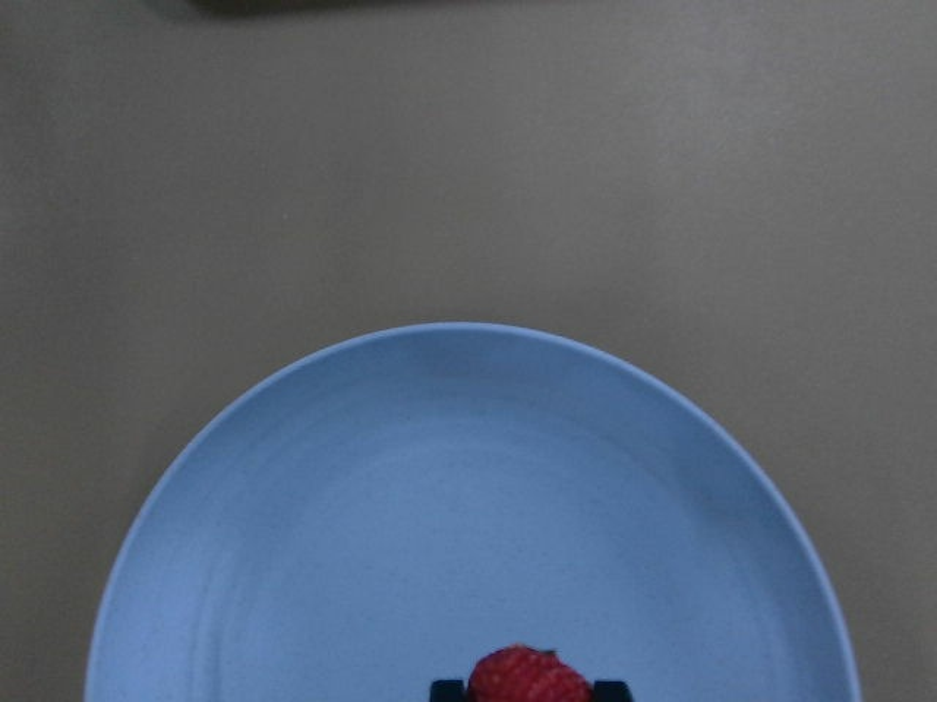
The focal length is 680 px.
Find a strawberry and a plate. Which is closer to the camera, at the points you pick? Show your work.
Strawberry: pixel (516, 673), depth ≈ 13.9 cm
Plate: pixel (431, 496), depth ≈ 23.1 cm
Compare the depths: 13.9 < 23.1
Answer: strawberry
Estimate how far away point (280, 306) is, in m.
0.25
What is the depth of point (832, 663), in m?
0.20
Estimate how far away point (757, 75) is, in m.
0.25
